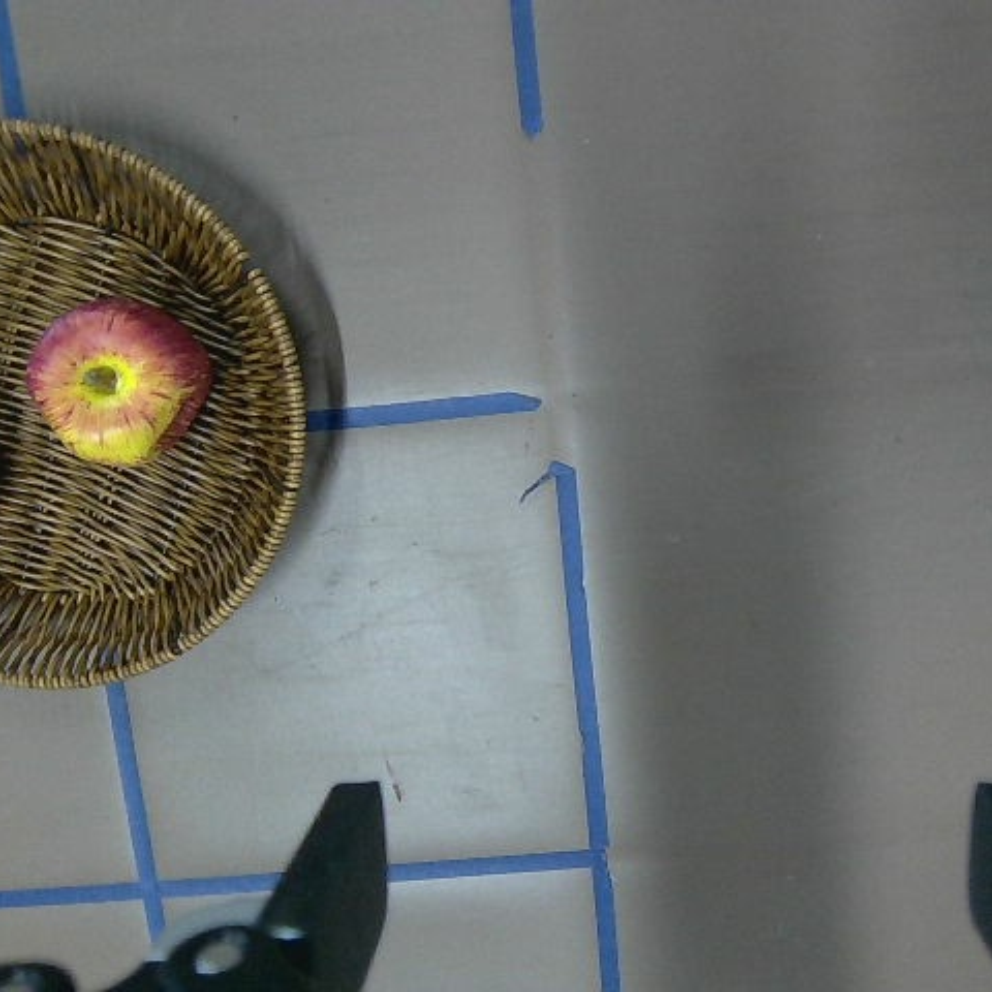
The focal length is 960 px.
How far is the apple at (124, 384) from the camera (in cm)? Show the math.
Real span ≈ 6.7 cm
Opposite edges: (70, 312), (170, 446)
Apparent span = √((170 - 70)² + (446 - 312)²) = 167 px
Depth = focal length × real span / apparent span = 960 × 6.7 / 167 = 38.5 cm
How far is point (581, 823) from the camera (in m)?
0.49
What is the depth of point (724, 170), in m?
0.44
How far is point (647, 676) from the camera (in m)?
0.48
